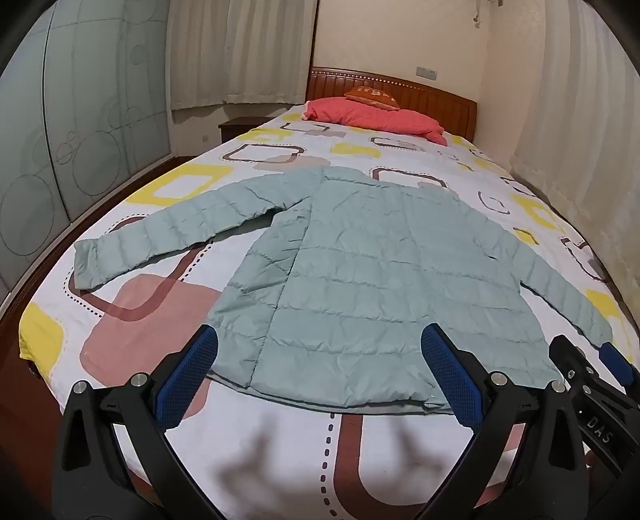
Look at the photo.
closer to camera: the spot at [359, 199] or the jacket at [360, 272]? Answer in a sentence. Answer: The nearer one is the jacket at [360, 272].
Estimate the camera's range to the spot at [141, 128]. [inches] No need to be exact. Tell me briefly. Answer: Around 60 inches.
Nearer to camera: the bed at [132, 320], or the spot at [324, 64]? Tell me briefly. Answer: The bed at [132, 320], by the look of it.
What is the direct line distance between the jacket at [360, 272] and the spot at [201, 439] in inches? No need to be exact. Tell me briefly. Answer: Roughly 10 inches.
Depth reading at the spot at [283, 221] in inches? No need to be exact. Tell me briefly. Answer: Maybe 14 inches.
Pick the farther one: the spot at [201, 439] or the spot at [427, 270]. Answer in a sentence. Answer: The spot at [427, 270] is farther.
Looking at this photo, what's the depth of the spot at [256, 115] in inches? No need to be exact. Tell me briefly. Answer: 71 inches from the camera.
